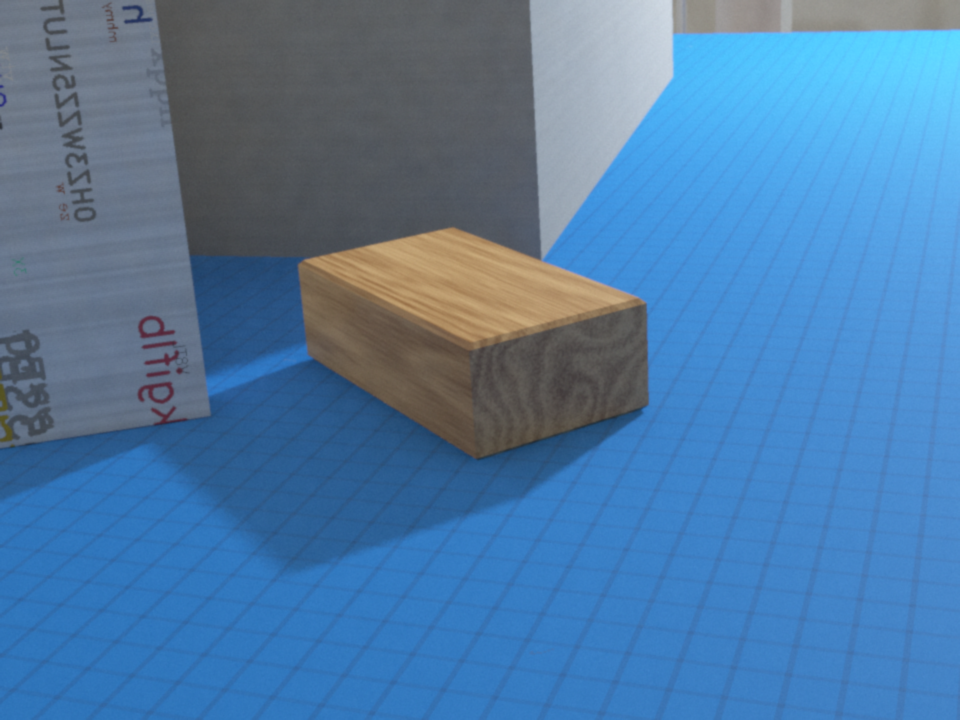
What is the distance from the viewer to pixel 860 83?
835 mm

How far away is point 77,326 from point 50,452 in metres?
0.035

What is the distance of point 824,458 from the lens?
35.7cm

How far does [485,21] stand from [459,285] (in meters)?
0.145

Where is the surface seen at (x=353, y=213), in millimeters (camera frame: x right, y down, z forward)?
(-48, -56, 545)

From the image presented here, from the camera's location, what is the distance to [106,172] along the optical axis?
1.233 ft

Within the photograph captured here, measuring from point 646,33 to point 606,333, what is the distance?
0.439 m

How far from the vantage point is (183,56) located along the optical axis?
1.771ft

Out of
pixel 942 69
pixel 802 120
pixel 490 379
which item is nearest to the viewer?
pixel 490 379

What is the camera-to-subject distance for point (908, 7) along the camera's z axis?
11.921ft

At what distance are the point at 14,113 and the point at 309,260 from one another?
10.2cm

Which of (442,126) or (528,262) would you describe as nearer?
(528,262)

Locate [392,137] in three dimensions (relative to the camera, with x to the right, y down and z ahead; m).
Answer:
(-0.033, -0.083, 0.531)

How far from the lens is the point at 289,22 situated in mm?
525

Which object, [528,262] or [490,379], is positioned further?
[528,262]

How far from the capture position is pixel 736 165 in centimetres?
65.9

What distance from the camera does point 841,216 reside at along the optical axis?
566 millimetres

